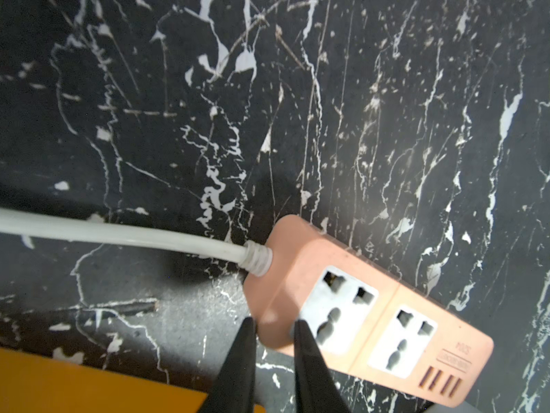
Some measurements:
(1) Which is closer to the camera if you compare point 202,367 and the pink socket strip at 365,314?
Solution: The pink socket strip at 365,314, by the look of it.
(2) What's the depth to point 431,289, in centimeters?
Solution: I'd estimate 16.5 cm.
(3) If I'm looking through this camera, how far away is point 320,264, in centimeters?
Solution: It's 9.1 cm away.
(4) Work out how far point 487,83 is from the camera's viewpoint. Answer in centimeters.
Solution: Approximately 13.8 cm.
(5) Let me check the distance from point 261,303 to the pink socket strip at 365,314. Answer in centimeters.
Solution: That's roughly 4.6 cm.
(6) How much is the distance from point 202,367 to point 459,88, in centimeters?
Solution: They're about 20.6 cm apart.
